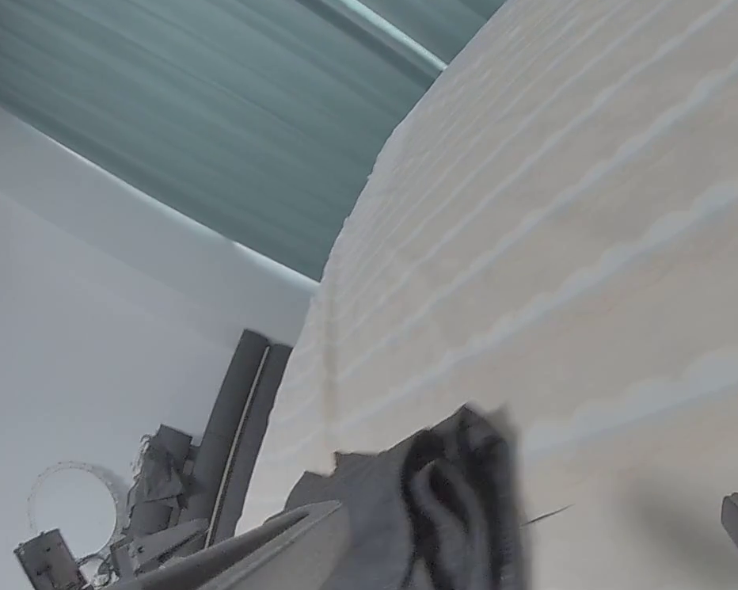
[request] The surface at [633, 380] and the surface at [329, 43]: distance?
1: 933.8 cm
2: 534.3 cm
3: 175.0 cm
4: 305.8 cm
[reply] 3
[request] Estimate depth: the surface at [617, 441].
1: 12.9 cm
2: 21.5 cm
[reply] 1
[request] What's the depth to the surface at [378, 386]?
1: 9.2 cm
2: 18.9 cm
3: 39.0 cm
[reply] 3
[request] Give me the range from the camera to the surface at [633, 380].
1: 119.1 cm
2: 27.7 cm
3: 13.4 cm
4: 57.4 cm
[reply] 3
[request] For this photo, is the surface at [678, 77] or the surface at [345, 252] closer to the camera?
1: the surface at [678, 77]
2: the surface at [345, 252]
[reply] 1
